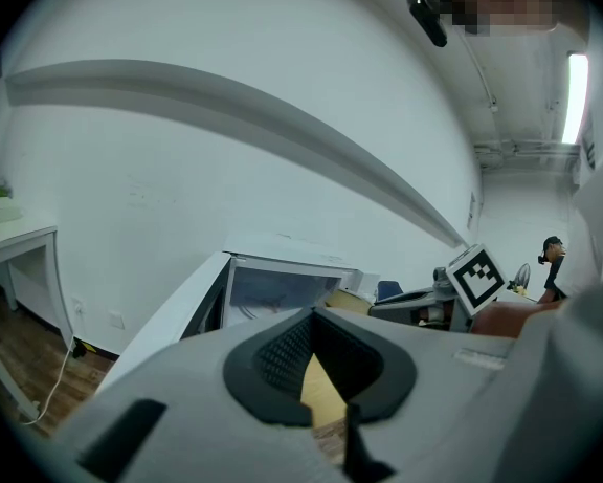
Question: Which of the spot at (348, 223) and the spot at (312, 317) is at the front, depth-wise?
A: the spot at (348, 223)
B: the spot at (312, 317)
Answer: B: the spot at (312, 317)

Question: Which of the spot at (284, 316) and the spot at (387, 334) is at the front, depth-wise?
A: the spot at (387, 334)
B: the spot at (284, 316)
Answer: A: the spot at (387, 334)

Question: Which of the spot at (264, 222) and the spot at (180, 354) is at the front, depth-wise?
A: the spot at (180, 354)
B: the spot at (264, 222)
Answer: A: the spot at (180, 354)

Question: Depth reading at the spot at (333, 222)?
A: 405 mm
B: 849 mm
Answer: B: 849 mm

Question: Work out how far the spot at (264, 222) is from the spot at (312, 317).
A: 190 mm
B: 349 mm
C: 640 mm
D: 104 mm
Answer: C: 640 mm

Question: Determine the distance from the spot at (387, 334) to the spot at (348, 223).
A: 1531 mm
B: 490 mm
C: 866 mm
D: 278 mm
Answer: C: 866 mm

